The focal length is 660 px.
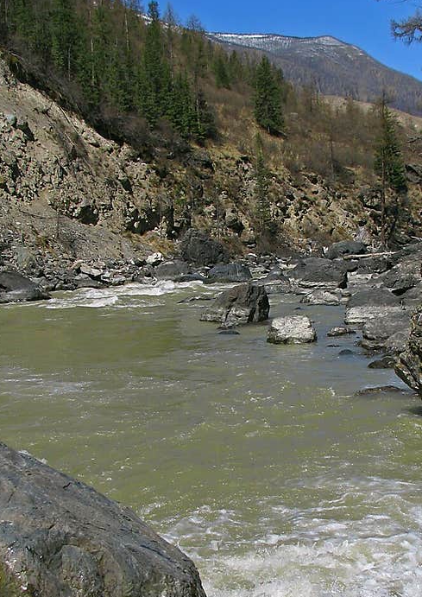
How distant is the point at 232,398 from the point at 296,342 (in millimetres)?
5363

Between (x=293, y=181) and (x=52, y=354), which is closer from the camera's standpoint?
(x=52, y=354)

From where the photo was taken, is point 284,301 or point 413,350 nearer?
point 413,350

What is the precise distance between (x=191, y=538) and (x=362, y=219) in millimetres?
61439

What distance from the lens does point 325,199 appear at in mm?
64770

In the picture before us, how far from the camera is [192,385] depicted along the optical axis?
38.1 feet

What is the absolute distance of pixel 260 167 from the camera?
5962 centimetres

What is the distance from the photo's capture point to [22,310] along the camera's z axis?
25505mm

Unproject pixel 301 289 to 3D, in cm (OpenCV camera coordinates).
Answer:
(402, -34, 2928)

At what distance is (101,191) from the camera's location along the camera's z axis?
47452 millimetres

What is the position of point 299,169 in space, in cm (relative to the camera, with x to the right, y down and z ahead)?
(872, -1241, 6678)

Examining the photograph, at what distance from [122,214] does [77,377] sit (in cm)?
3566

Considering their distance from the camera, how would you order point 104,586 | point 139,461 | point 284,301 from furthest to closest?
point 284,301, point 139,461, point 104,586

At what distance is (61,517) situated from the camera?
3.79m

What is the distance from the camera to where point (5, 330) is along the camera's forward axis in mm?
20383

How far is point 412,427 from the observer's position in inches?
333

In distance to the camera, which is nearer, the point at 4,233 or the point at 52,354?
the point at 52,354

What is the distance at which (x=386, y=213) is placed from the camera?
63.8m

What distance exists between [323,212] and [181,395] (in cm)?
5420

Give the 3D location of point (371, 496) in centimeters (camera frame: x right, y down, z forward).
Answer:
(158, 194, 621)

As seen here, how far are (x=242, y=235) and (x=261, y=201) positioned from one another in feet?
11.4

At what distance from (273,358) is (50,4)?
5917 cm

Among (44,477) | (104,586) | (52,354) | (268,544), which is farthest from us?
(52,354)
